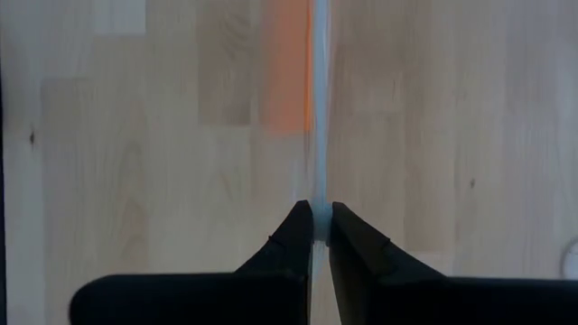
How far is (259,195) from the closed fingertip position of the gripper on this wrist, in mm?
137

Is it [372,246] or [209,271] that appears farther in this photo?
[209,271]

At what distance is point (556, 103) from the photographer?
24.3 cm

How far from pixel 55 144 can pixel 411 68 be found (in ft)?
0.976

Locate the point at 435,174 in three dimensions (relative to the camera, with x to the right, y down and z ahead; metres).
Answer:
(0.120, 0.009, 0.243)

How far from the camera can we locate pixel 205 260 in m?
0.242

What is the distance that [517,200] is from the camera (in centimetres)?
24.6

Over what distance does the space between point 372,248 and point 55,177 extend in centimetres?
27.1

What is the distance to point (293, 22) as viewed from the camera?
235 millimetres

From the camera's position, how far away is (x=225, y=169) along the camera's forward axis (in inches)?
9.41

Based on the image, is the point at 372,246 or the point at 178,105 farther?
the point at 178,105

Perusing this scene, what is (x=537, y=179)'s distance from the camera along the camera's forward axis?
0.805 ft

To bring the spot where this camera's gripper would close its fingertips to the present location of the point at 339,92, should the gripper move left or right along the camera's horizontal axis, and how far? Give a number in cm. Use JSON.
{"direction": "right", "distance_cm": 2.8}

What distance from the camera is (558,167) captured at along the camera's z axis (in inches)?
9.66

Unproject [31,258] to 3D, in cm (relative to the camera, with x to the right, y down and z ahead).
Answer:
(-21.6, 7.9, 23.9)

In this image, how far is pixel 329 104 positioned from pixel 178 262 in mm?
180

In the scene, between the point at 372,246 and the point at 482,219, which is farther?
the point at 482,219

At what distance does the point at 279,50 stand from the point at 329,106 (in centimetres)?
6.0

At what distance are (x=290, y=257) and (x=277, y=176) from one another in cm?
17.7

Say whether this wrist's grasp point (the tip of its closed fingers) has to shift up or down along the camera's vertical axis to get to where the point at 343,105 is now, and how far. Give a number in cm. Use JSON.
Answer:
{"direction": "up", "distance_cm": 6.6}

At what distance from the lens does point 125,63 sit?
234 mm

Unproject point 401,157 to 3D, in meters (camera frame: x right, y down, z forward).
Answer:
(0.090, -0.005, 0.242)

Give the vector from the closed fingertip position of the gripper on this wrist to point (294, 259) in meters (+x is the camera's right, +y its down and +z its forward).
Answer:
(-0.010, 0.002, -0.046)

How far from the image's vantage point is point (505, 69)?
0.241m

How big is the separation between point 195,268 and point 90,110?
0.508 ft
